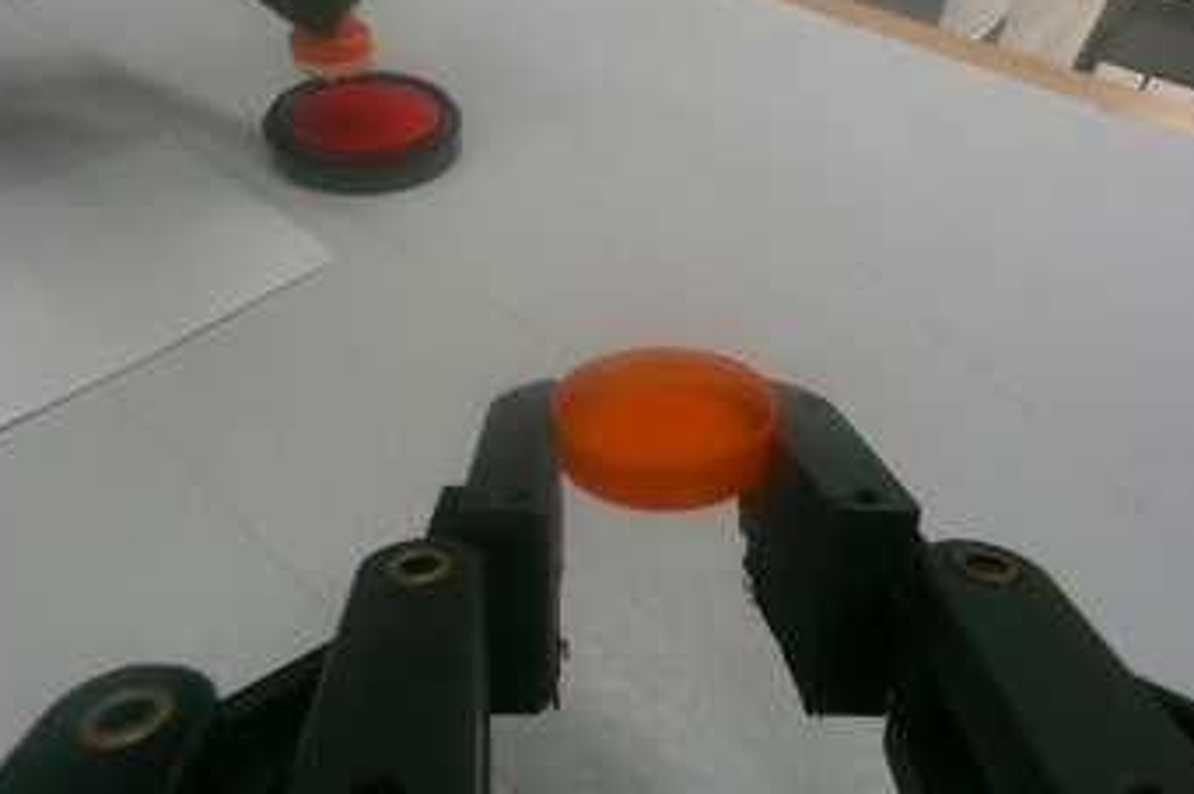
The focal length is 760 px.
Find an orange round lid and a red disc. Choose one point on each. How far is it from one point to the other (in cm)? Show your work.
Orange round lid: pixel (663, 410), depth ≈ 10.4 cm
Red disc: pixel (355, 113), depth ≈ 27.3 cm
Gap in the image plane ≈ 14.1 cm
Depth gap = 27.3 - 10.4 = 16.9 cm
Total distance = √(gap in the image plane² + depth gap²) = √(14.1² + 16.9²) = 22.0 cm
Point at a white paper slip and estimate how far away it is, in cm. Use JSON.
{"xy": [22, 292], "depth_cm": 21.3}
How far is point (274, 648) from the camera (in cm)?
14.7
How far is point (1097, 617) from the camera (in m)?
0.16
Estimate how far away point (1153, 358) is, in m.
0.23
